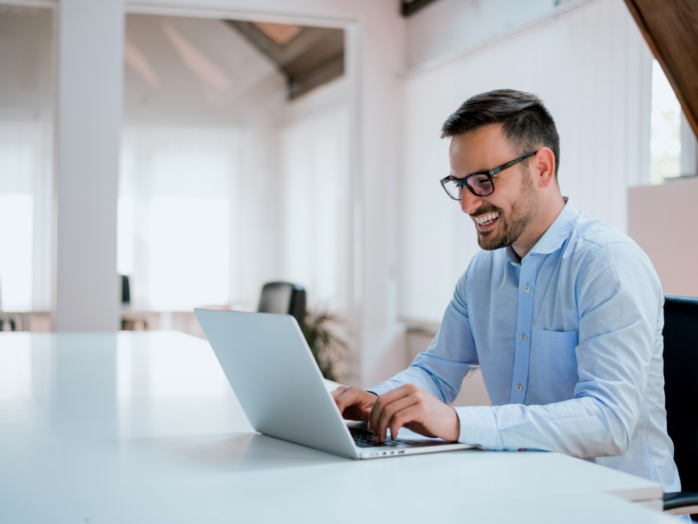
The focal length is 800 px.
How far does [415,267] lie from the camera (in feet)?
17.9

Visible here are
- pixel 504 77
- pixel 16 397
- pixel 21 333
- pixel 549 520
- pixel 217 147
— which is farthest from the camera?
pixel 217 147

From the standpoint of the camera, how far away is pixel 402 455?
3.82 feet

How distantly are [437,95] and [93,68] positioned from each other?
2206mm

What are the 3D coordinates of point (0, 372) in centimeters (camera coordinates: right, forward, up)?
(-94, 217, -30)

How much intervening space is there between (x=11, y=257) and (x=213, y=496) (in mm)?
4576

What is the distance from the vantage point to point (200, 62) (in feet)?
17.9

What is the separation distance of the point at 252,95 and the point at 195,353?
327 cm

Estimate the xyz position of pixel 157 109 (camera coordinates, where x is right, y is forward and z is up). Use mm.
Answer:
(-1263, 5303, 1009)

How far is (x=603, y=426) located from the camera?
4.24 ft

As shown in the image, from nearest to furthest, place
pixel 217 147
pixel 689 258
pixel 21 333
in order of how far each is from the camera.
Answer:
pixel 689 258, pixel 21 333, pixel 217 147

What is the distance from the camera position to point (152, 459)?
3.82ft

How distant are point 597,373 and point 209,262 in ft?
14.0

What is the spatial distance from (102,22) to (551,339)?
14.4 feet

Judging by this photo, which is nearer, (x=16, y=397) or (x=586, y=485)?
(x=586, y=485)

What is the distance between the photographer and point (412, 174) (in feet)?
18.0

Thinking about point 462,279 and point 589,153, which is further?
point 589,153

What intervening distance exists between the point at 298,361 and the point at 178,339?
7.09ft

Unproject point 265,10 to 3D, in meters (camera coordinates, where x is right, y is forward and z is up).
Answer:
(-0.57, 5.44, 1.71)

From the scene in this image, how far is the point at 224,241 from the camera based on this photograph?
545 cm

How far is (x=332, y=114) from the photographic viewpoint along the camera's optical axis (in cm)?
580

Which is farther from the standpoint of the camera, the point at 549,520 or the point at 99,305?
the point at 99,305

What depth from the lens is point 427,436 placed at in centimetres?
127
